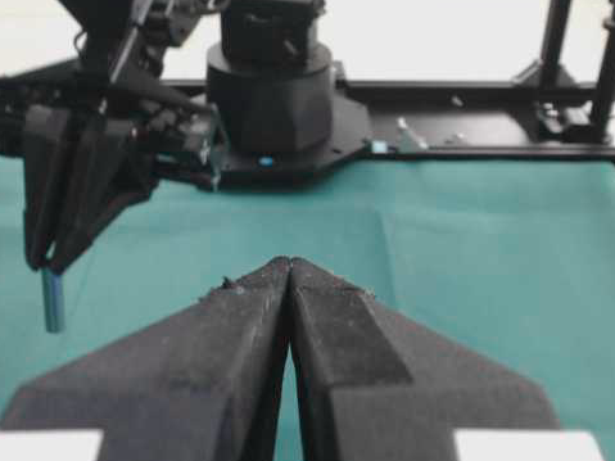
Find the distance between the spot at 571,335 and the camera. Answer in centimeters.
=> 53.0 centimeters.
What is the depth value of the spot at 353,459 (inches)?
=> 2.2 inches.
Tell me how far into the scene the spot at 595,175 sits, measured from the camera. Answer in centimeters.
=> 68.4 centimeters.
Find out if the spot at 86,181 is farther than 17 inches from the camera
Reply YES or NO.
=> NO.
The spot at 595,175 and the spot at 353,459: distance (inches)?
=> 26.6 inches.
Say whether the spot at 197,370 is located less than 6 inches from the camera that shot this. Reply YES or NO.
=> YES.
